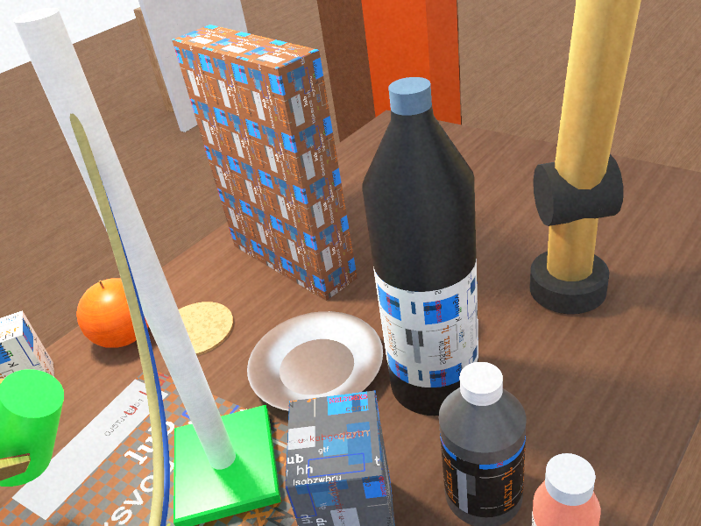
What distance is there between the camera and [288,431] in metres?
0.471

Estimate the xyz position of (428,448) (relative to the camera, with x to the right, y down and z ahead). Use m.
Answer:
(0.070, 0.168, 0.585)

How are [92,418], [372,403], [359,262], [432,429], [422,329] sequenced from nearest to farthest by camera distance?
1. [372,403]
2. [422,329]
3. [432,429]
4. [92,418]
5. [359,262]

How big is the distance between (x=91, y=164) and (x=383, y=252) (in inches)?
8.99

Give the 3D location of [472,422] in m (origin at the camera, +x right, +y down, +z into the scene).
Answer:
(0.087, 0.114, 0.460)

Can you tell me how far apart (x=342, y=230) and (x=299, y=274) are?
86 millimetres

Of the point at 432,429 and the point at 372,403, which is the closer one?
the point at 372,403

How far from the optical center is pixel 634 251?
0.764 metres

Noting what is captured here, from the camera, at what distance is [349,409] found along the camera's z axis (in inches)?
18.86

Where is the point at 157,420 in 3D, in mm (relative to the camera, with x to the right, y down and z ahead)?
(-117, 95, 392)

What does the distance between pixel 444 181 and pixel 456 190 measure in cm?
1.2

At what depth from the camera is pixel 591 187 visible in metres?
0.611

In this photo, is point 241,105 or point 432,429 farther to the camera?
point 241,105

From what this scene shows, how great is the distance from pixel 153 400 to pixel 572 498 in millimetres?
268

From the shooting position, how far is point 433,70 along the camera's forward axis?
1.616m

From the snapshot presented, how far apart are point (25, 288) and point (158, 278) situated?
2.226m

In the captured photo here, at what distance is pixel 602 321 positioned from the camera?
0.681m

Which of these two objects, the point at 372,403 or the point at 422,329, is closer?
the point at 372,403

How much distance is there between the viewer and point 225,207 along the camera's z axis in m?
0.841

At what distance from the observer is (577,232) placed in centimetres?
64.7

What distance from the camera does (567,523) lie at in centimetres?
41.6

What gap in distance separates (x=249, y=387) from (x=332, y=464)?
0.250 metres

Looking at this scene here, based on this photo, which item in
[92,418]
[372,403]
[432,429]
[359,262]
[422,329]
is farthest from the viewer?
[359,262]
